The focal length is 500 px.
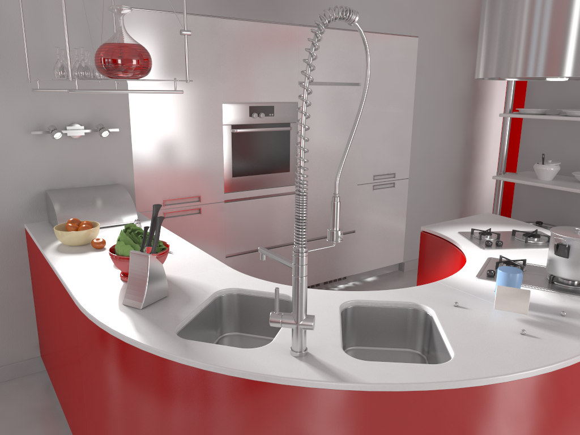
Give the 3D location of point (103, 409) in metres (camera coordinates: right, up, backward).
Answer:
(-0.63, -0.65, -1.69)

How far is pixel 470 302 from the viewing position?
1759 millimetres

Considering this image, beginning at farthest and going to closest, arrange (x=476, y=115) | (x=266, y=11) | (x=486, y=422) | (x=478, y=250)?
(x=476, y=115)
(x=266, y=11)
(x=478, y=250)
(x=486, y=422)

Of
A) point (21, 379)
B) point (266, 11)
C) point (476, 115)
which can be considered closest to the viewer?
point (21, 379)

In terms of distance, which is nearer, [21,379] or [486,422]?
[486,422]

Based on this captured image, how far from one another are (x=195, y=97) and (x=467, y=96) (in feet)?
8.81

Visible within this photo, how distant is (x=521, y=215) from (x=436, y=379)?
3811 millimetres

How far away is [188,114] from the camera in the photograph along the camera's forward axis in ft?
10.2

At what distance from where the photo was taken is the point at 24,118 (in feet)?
8.59

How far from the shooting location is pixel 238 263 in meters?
3.56

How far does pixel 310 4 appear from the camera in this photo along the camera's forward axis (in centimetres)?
346

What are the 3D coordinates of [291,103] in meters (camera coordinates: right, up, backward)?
(0.01, 0.80, -3.54)

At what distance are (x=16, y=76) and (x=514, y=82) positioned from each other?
3.68 meters

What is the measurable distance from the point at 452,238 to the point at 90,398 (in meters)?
1.79

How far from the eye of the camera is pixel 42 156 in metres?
2.70

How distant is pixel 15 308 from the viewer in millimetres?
2783

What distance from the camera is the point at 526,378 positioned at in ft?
4.38

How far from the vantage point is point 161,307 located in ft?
5.55

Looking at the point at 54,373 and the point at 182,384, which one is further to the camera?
the point at 54,373

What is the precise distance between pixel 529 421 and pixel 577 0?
139 centimetres

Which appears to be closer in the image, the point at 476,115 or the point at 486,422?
the point at 486,422

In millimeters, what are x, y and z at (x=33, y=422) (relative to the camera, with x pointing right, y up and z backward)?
(-1261, -1007, -2471)

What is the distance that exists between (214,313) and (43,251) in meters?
0.97
